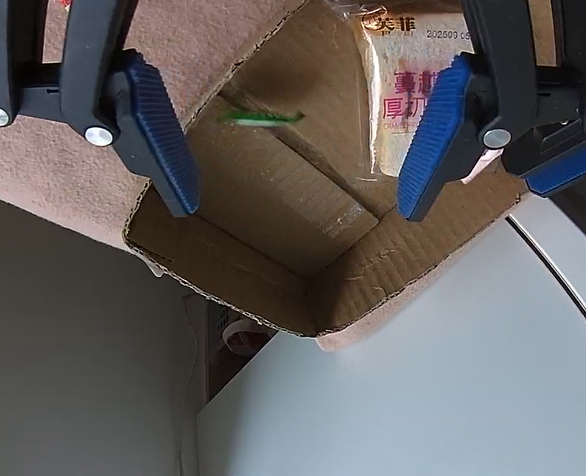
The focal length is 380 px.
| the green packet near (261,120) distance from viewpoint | 0.217m. |
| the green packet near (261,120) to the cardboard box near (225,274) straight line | 0.101m. |
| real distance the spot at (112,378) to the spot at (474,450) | 0.601m. |
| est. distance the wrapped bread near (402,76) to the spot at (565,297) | 0.207m. |
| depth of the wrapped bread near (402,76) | 0.184m. |
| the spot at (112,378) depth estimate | 0.599m. |
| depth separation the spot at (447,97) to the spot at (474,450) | 0.166m. |
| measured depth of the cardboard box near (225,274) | 0.244m. |
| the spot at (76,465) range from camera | 0.436m. |
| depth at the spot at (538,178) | 0.163m. |
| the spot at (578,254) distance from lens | 0.237m. |
